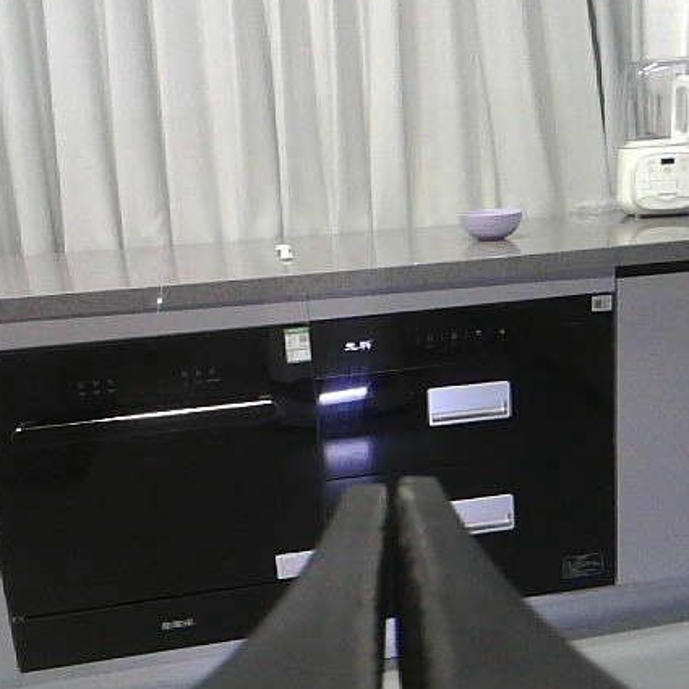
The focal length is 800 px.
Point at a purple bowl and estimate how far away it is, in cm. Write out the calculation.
Position in the image: (493, 221)
Edges: (462, 224), (519, 224)
Size in the image = 519 - 462 = 57 px
Actual size ≈ 11.8 cm
Distance = focal length × actual size / size in the image = 800 × 11.8 / 57 = 165.6 cm
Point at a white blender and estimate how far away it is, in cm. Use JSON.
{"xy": [662, 140], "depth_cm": 189.8}
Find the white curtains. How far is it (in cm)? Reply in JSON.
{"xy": [243, 91], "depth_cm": 193.0}
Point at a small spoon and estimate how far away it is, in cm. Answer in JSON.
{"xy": [282, 250], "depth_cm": 169.4}
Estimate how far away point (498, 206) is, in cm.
212.6
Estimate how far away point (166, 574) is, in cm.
150.3
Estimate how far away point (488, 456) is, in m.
1.567
